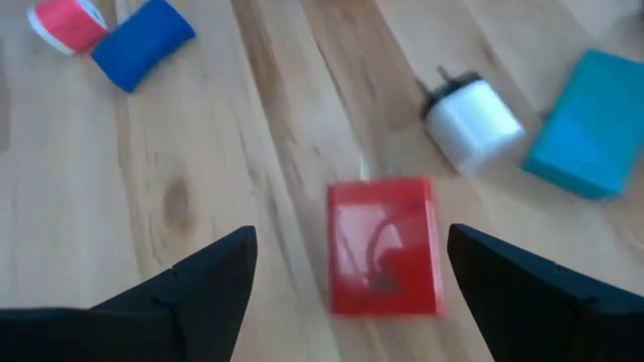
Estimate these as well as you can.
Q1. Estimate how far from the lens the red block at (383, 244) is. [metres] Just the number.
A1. 0.133

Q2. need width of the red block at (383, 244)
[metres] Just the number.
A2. 0.044

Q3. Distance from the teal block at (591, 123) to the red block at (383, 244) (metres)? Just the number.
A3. 0.106

